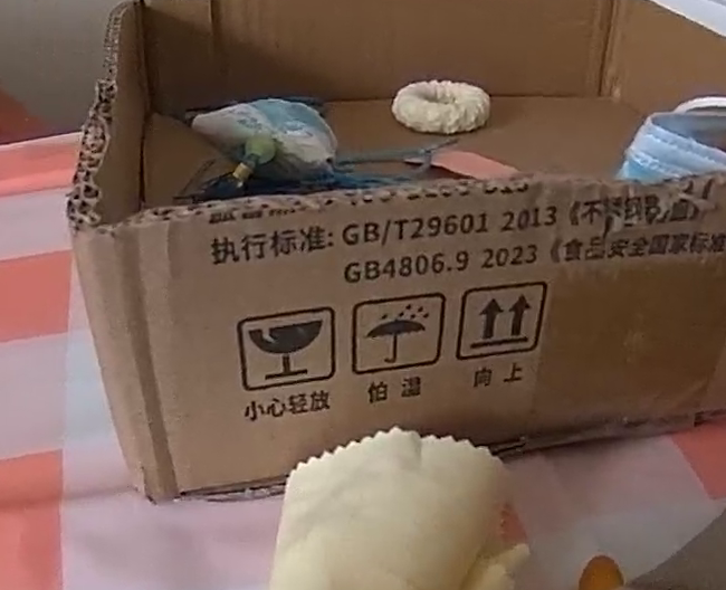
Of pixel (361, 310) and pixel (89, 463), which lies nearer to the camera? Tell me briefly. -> Looks like pixel (361, 310).
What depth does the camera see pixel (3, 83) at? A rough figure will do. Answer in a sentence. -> Pixel (3, 83) sits about 87 cm away.
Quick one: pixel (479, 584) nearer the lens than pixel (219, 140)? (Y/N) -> Y
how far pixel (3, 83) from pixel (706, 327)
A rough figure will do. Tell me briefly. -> Estimated: 86 cm.
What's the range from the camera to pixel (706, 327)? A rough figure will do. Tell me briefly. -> Estimated at 20 cm.
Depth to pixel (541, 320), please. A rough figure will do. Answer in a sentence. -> I'd say 19 cm.
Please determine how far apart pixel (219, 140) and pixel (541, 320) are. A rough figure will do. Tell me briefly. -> roughly 13 cm
